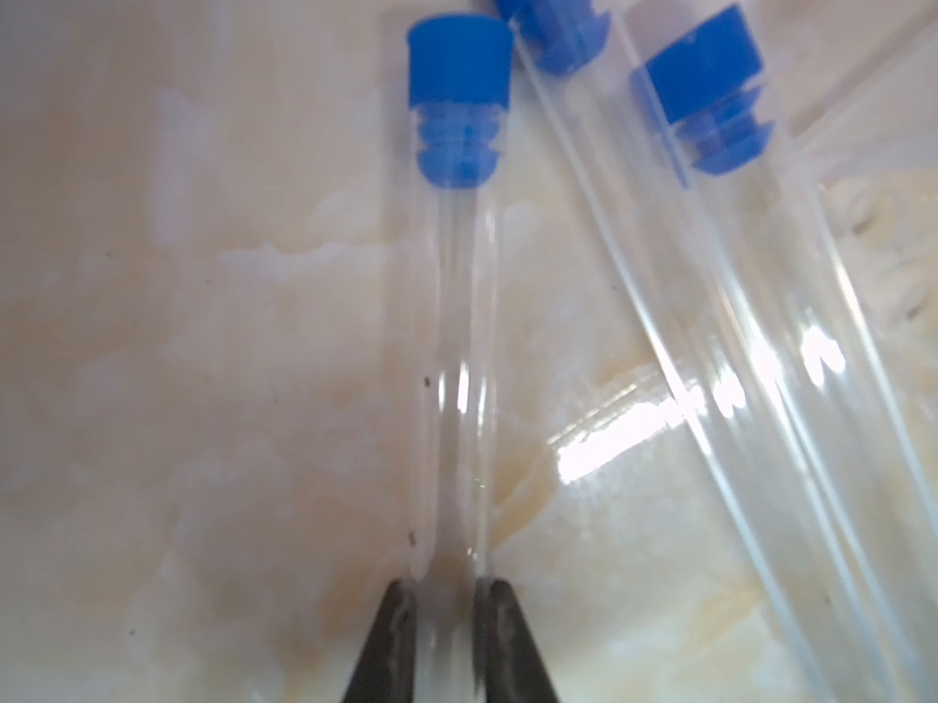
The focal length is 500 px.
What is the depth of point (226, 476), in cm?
9.1
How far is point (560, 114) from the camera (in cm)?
8.4
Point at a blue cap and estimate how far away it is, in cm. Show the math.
Pixel: (461, 46)
Edge pixels: (409, 60), (510, 61)
Span in the image = √((510 − 409)² + (61 − 60)²) = 101 px
Physical span ≈ 1.5 cm
Distance from the camera = focal length × physical span ÷ span in the image = 500 × 1.5 ÷ 101 = 7.4 cm
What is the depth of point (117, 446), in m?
0.09
